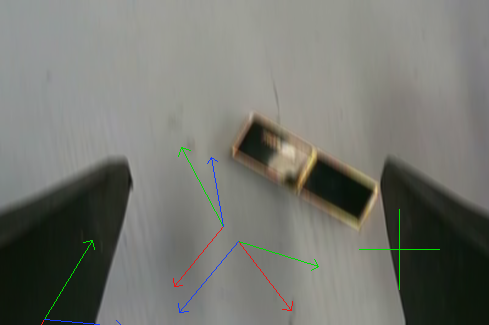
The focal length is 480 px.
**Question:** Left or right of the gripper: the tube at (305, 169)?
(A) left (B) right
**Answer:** B

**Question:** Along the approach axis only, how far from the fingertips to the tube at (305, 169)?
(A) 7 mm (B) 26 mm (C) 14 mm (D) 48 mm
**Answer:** D

